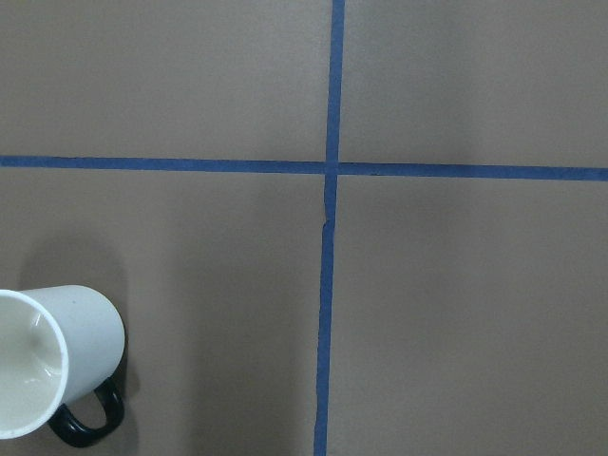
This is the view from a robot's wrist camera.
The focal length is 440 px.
Q: What's the range from the camera to the spot at pixel (328, 301)? Tell me briefly.
A: I'd estimate 13.9 in.
Q: What's the range from the camera to the spot at pixel (5, 366)? Tell me briefly.
A: I'd estimate 13.7 in.
Q: What's the range from the camera to the spot at pixel (514, 110)? Tell me briefly.
A: I'd estimate 13.5 in.
Q: What's the range from the camera to the spot at pixel (469, 274)? Tell me briefly.
A: I'd estimate 13.5 in.
Q: What's the range from the camera to the spot at pixel (568, 408)? Tell me briefly.
A: I'd estimate 13.1 in.
Q: What's the range from the camera to the spot at pixel (129, 431)? Tell me briefly.
A: I'd estimate 14.4 in.
